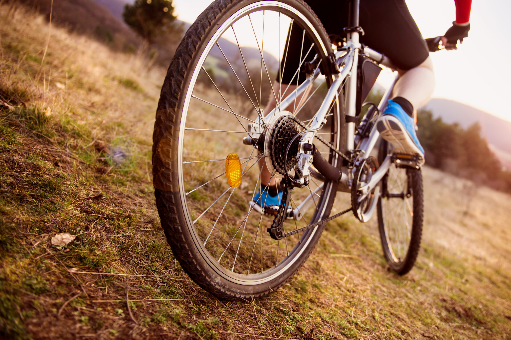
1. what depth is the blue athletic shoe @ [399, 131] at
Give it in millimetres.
approximately 861 millimeters
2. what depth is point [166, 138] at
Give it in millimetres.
approximately 492 millimeters
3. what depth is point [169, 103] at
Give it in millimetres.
approximately 491 millimeters
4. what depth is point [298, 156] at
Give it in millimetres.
approximately 673 millimeters
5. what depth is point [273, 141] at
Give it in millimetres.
approximately 639 millimeters
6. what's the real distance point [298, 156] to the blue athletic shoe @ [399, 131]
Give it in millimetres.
approximately 335 millimeters
